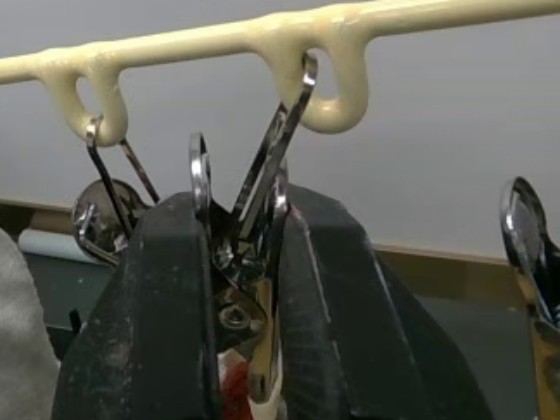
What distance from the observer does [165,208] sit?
91 millimetres

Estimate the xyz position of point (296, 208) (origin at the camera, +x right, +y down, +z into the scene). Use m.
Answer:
(0.002, 0.000, 0.091)

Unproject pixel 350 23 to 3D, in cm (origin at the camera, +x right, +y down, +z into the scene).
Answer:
(0.9, -2.5, 9.2)

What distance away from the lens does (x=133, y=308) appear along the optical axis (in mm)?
70

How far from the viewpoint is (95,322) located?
71 millimetres

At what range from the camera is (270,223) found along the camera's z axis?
9.9 centimetres

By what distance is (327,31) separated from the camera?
0.306 feet

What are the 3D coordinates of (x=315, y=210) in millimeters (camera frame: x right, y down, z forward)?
(4, 0, 91)

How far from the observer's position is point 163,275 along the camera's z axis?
2.92 inches

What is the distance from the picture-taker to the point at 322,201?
9.3 cm

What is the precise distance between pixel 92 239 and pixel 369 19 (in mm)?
68

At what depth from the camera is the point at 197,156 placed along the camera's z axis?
115mm

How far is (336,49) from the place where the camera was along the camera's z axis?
3.74 inches
